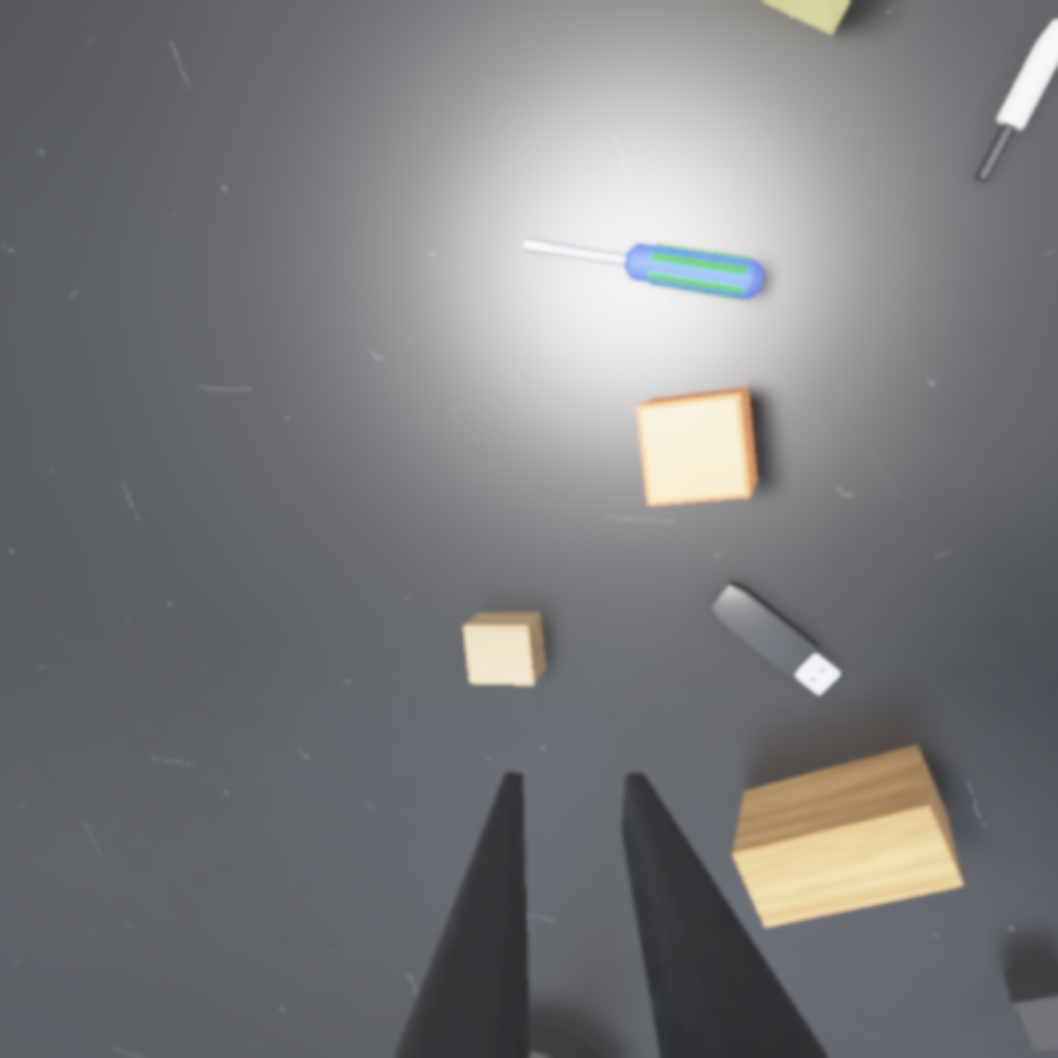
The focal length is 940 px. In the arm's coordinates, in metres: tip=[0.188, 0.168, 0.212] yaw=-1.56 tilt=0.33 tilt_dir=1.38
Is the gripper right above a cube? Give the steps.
Cube: pixel (1045, 1008)
Spot straight below the gripper: (732, 500)
Gap right in the image: about 0.128 m
Gap up in the image: about -0.176 m
Image right, in the arm's axes = (cos(yaw), sin(yaw)) = (cos(-1.56), sin(-1.56)) = (0.011, -1.000)
Image up, in the arm's axes = (-sin(yaw), cos(yaw)) = (1.000, 0.011)
Move = gap right * image right + gap up * image up = 0.128 * (0.011, -1.000) + (-0.176) * (1.000, 0.011) = (-0.175, -0.130) m
Goal = tip + move = (0.188, 0.168) + (-0.175, -0.130) = (0.013, 0.038) m
Length of the move = sqrt((-0.175)^2 + (-0.130)^2) = 0.218 m
Lined up (within 0.02 m)? 0.218 >= 0.02, so no
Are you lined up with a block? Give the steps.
Block: pixel (697, 446)
Spot straight below the gripper: (732, 500)
Gap right in the image: about -0.010 m
Gap up in the image: about 0.025 m
Image right, in the arm's axes = (cos(yaw), sin(yaw)) = (cos(-1.56), sin(-1.56)) = (0.011, -1.000)
Image up, in the arm's axes = (-sin(yaw), cos(yaw)) = (1.000, 0.011)
Move = gap right * image right + gap up * image up = -0.010 * (0.011, -1.000) + 0.025 * (1.000, 0.011) = (0.025, 0.010) m
Goal = tip + move = (0.188, 0.168) + (0.025, 0.010) = (0.213, 0.178) m
Length of the move = sqrt(0.025^2 + 0.010^2) = 0.027 m
Lined up (within 0.02 m)? 0.027 >= 0.02, so no
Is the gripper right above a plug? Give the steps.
Plug: pixel (772, 635)
Spot straight below the gripper: (732, 500)
Gap right in the image: about 0.019 m
Gap up in the image: about -0.050 m
Image right, in the arm's axes = (cos(yaw), sin(yaw)) = (cos(-1.56), sin(-1.56)) = (0.011, -1.000)
Image up, in the arm's axes = (-sin(yaw), cos(yaw)) = (1.000, 0.011)
Move = gap right * image right + gap up * image up = 0.019 * (0.011, -1.000) + (-0.050) * (1.000, 0.011) = (-0.050, -0.020) m
Goal = tip + move = (0.188, 0.168) + (-0.050, -0.020) = (0.138, 0.148) m
Length of the move = sqrt((-0.050)^2 + (-0.020)^2) = 0.054 m
Lined up (within 0.02 m)? 0.054 >= 0.02, so no
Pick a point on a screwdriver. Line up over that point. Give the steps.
Screwdriver: pixel (673, 267)
Spot straight below the gripper: (732, 500)
Gap right in the image: about -0.025 m
Gap up in the image: about 0.086 m
Image right, in the arm's axes = (cos(yaw), sin(yaw)) = (cos(-1.56), sin(-1.56)) = (0.011, -1.000)
Image up, in the arm's axes = (-sin(yaw), cos(yaw)) = (1.000, 0.011)
Move = gap right * image right + gap up * image up = -0.025 * (0.011, -1.000) + 0.086 * (1.000, 0.011) = (0.086, 0.026) m
Goal = tip + move = (0.188, 0.168) + (0.086, 0.026) = (0.274, 0.194) m
Length of the move = sqrt(0.086^2 + 0.026^2) = 0.090 m
Lined up to begin with (within 0.02 m)? 0.090 >= 0.02, so no
